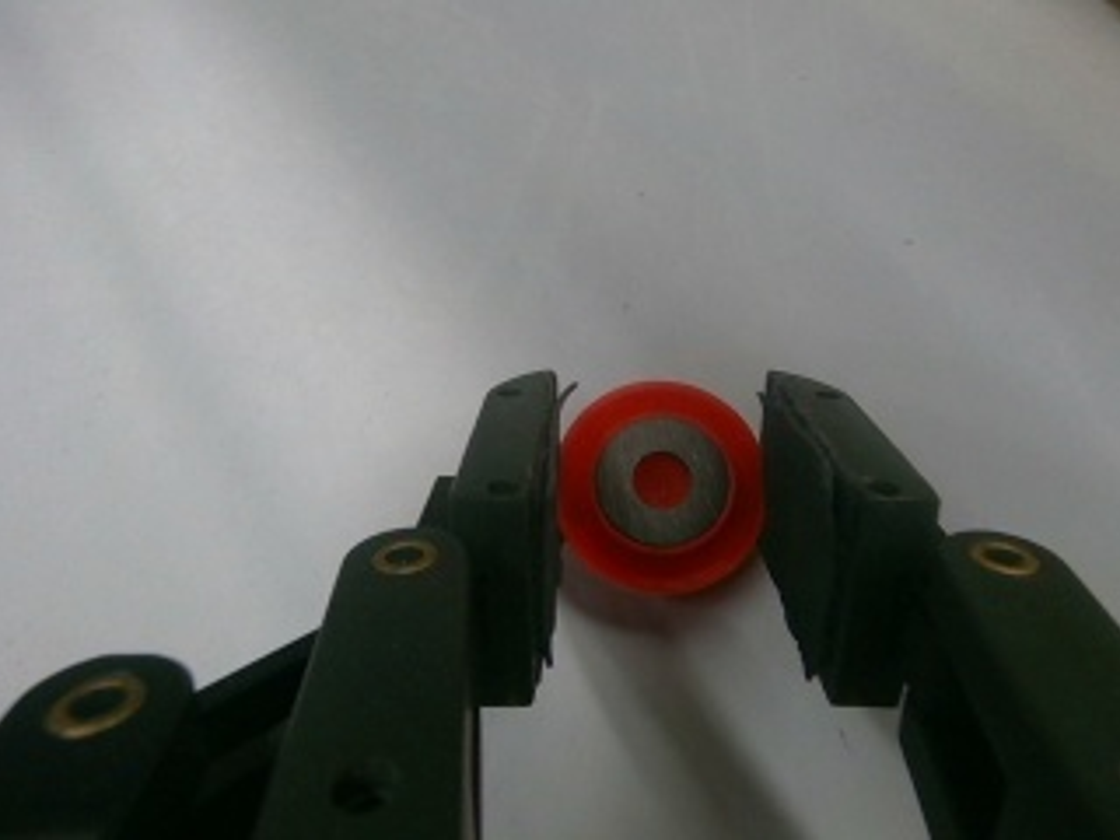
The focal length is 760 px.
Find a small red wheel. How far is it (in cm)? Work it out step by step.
Location: (631, 558)
Edges: (661, 383), (661, 596)
Size in pixels = 596 - 383 = 213 px
True size: about 2.7 cm
Depth = focal length * true size / size in pixels = 760 * 2.7 / 213 = 9.6 cm
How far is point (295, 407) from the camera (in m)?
0.124
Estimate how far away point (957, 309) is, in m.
0.128
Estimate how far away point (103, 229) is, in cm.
14.3
